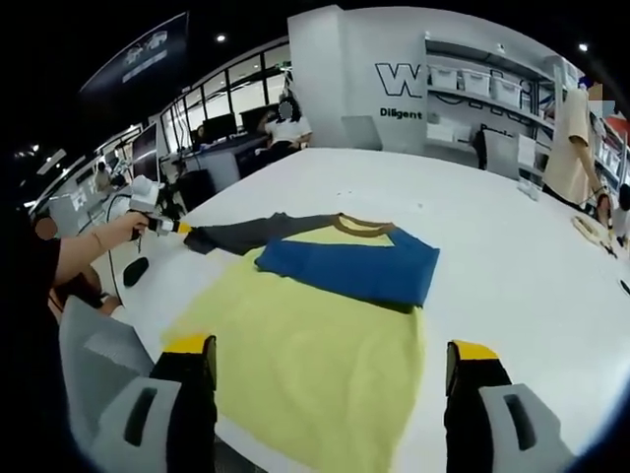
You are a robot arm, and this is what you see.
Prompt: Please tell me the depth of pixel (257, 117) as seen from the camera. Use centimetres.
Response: 300.4 cm

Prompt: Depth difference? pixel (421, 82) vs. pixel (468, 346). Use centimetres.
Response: 161.0 cm

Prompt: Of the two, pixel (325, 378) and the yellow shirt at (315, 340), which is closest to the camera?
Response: Pixel (325, 378)

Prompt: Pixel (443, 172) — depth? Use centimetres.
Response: 70.5 cm

